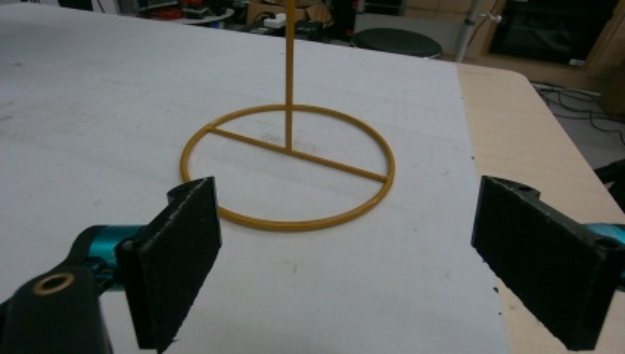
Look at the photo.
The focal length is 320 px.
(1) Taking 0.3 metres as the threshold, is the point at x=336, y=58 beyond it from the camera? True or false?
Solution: True
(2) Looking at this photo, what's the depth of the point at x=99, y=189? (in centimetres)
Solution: About 20.4 centimetres from the camera.
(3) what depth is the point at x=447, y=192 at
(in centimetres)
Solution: Close to 22.2 centimetres.
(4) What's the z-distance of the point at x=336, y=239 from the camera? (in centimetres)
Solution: Approximately 18.2 centimetres.
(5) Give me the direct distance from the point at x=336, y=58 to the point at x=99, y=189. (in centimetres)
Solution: Roughly 33.6 centimetres.
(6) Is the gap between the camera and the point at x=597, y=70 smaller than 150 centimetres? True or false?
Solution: False
